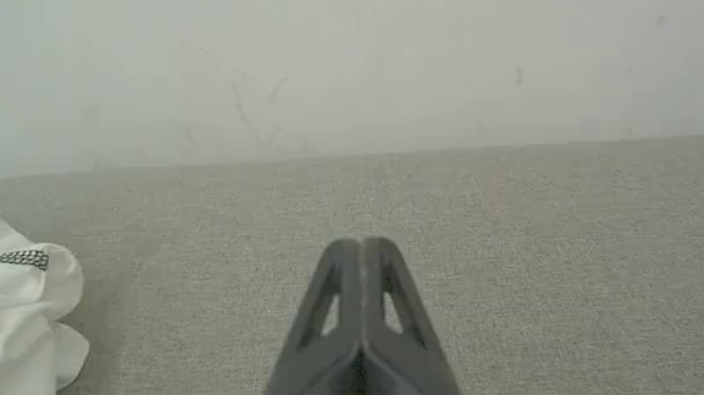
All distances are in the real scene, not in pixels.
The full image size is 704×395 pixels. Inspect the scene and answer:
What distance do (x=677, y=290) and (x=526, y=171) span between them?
0.439ft

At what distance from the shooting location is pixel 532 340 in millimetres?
269

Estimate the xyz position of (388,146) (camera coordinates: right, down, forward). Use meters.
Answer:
(0.037, -0.052, 0.608)

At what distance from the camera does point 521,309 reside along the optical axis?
0.29 meters

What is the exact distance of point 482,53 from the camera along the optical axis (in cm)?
55.5

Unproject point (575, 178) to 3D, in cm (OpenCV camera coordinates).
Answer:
(14.6, -1.3, 38.6)

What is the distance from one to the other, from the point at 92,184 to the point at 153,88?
170mm

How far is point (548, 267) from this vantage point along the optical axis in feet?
1.02

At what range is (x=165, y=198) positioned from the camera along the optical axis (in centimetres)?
41.3

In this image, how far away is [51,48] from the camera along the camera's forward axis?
1.848 feet

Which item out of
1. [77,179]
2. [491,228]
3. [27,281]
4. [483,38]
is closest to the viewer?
[27,281]

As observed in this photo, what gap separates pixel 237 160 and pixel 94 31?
0.572 ft

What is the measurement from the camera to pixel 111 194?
42.5cm

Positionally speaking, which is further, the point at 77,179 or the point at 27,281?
the point at 77,179

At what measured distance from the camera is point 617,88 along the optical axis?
571 mm

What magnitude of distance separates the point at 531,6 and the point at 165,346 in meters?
0.42

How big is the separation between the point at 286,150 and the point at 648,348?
420 millimetres

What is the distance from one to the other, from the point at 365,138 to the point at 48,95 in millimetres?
308

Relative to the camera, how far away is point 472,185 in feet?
1.27

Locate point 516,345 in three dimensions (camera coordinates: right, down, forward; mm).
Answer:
(75, 67, 268)

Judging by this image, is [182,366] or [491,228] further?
[491,228]

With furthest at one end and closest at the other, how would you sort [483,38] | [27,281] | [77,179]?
[483,38] → [77,179] → [27,281]

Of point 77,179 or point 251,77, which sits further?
point 251,77
